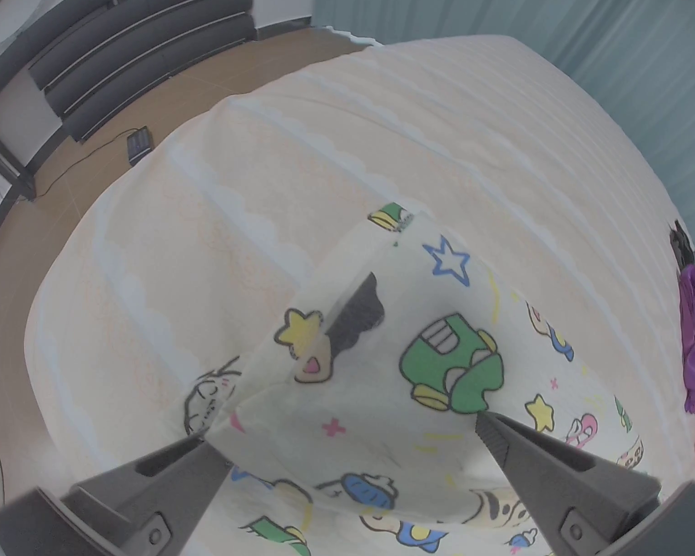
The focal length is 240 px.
Check whether the distance from the camera to the point at (204,123) exceeds 10 in. Answer yes or no.
No
What's the depth of the point at (548,361) in this frame in inches?
3.9 in
What's the range from the camera to the point at (531,324) in inches?
4.1 in
Is the point at (292,137) or is the point at (257,280) the farther one from the camera?
The point at (292,137)
The point at (265,128) — depth in inches?
6.3 in
